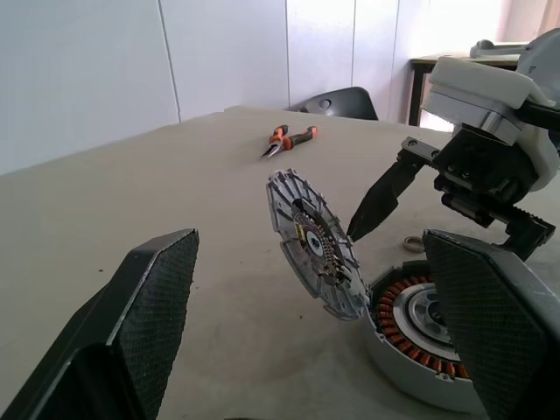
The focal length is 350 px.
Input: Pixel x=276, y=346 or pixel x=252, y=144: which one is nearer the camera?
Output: pixel x=276, y=346
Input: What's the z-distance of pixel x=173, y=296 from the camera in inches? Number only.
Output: 3
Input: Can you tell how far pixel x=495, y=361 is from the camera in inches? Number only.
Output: 3
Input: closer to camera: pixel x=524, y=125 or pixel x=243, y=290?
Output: pixel x=524, y=125
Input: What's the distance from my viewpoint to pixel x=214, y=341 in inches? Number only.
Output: 9
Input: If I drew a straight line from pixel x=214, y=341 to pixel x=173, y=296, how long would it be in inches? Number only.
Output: 6
